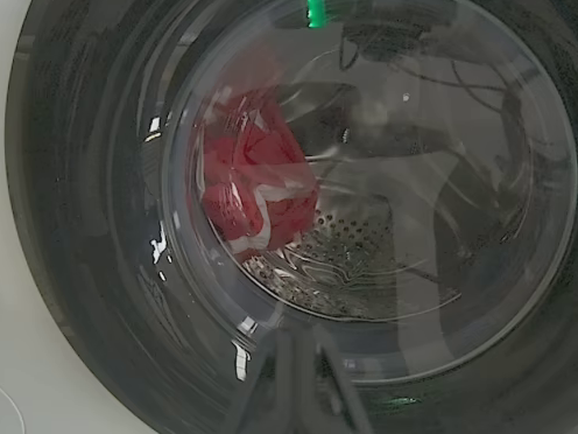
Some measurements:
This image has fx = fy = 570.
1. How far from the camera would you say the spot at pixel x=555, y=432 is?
0.390 metres
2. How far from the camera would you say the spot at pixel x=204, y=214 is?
0.469 metres
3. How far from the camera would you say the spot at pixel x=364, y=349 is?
0.453 metres
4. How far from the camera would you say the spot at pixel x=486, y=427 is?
0.402 metres
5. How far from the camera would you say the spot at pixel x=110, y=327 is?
0.399 metres
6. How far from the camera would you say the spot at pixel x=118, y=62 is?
0.348 metres
